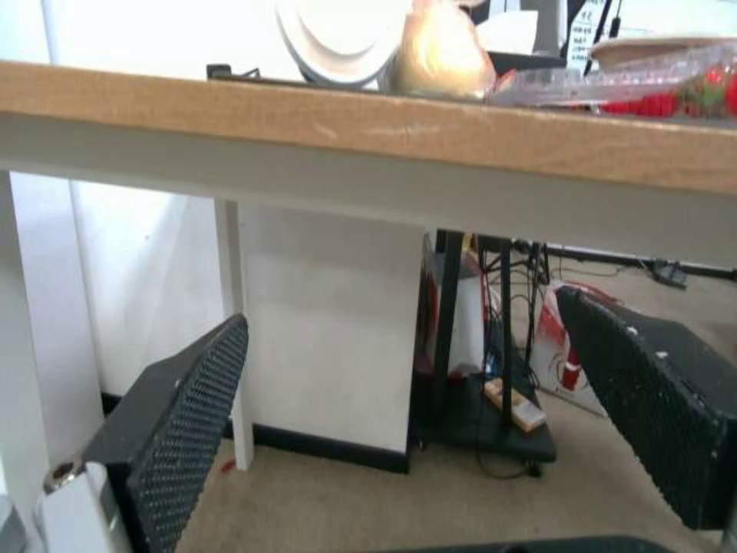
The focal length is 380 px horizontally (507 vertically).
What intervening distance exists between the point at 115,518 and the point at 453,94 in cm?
27.8

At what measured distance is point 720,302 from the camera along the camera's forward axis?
2367 mm

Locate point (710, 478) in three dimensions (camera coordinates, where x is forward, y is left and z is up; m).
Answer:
(0.069, -0.063, -0.027)

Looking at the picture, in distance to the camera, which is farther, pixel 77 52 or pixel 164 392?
pixel 77 52

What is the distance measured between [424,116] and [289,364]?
88.5 centimetres

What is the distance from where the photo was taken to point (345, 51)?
247 mm

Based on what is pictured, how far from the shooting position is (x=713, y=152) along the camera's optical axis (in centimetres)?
17.1

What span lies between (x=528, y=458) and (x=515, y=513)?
0.13 meters

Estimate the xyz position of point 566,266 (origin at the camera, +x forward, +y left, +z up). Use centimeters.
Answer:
(273.0, -143.9, 8.3)

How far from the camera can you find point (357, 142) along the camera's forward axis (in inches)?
7.61

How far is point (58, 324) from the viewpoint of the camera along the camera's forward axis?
932 millimetres

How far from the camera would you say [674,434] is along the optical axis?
0.07 m

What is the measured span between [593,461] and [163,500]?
1338 millimetres

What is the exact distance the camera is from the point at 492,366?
1335mm

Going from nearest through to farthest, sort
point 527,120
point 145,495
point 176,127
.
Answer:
point 145,495
point 527,120
point 176,127

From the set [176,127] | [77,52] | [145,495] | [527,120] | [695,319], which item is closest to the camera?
[145,495]

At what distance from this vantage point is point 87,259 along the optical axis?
1010mm

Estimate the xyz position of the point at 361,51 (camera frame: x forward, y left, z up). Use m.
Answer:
(0.249, 0.005, 0.115)

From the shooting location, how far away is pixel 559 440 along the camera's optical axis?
1197 millimetres

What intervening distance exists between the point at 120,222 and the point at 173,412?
1.09m

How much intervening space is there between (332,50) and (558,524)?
1.03 m

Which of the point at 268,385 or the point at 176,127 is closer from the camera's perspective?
the point at 176,127

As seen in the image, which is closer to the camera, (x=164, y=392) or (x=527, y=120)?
(x=164, y=392)
